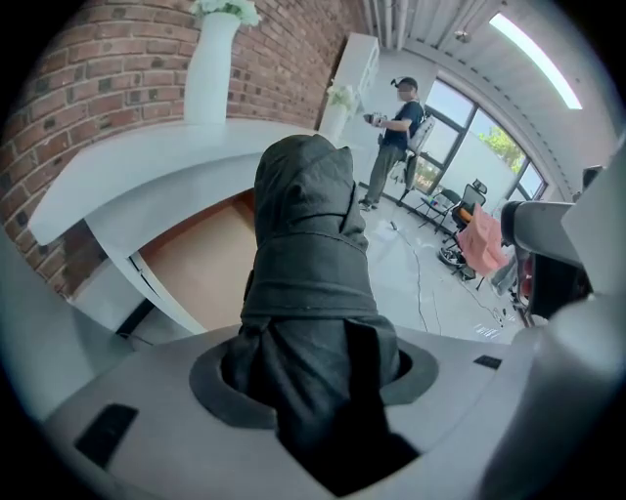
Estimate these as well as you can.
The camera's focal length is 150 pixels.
Which has the lower depth value, the point at (206, 193) or the point at (440, 179)? Answer in a sentence. The point at (206, 193) is nearer.
Give me the range from the camera to the point at (437, 212). No need to be exact. Tell me briefly. Around 2.2 m.
Estimate depth: the point at (408, 312). No need to be exact. Answer in a sentence. It's 1.0 m away.
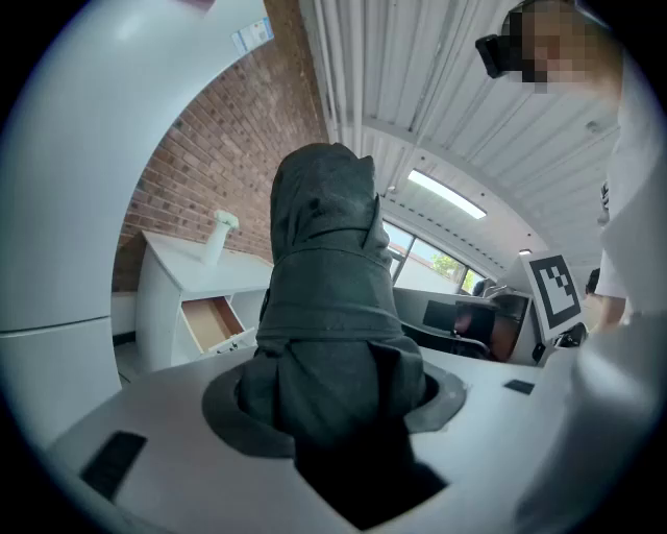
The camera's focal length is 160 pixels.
Which has the lower depth value, the point at (426, 176) or the point at (379, 164)? Answer in a sentence. The point at (426, 176) is nearer.
Give me the range from the camera to the point at (261, 185). No need to be exact. Tell me briefly. Around 1.3 m.
Estimate depth: the point at (216, 277). No need to be exact. Answer in a sentence. It's 0.6 m away.
